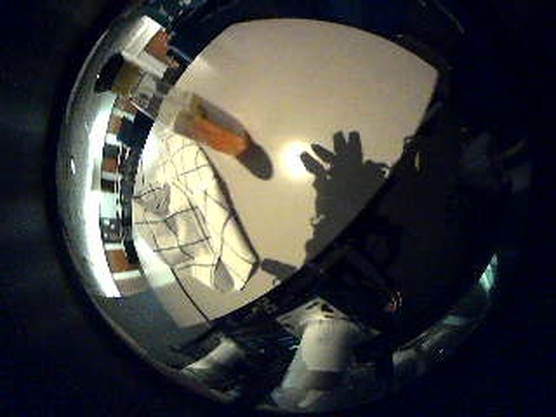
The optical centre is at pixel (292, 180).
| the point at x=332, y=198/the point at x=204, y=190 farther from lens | point at x=204, y=190 |
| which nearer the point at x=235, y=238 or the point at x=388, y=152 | point at x=388, y=152 |
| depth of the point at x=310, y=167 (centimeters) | 16.4 |
